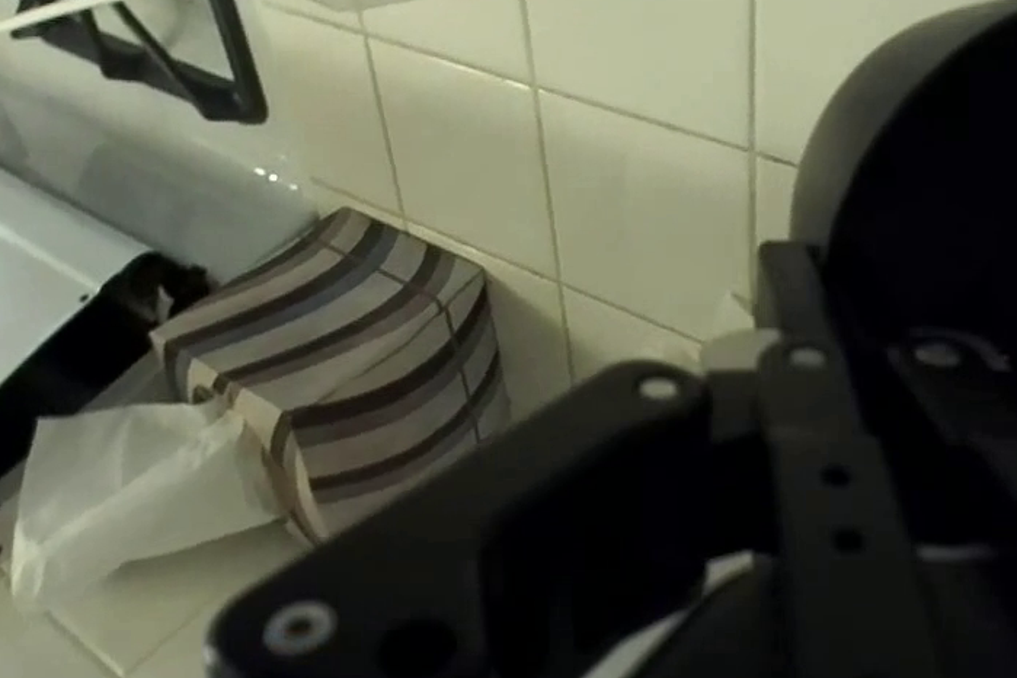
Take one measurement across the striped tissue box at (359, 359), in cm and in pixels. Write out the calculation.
True span ≈ 13.6 cm
Endpoints: (251, 430), (485, 277)
Span in the image = √((485 − 251)² + (430 − 277)²) = 280 px
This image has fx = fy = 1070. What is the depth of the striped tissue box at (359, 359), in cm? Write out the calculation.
Depth = focal length × true span / span in the image = 1070 × 13.6 / 280 = 52.0 cm
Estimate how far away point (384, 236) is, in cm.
58.7
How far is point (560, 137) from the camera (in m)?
0.48
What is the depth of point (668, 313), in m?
0.49
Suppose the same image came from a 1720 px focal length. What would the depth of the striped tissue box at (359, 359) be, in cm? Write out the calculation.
Depth = focal length × true span / span in the image = 1720 × 13.6 / 280 = 83.5 cm
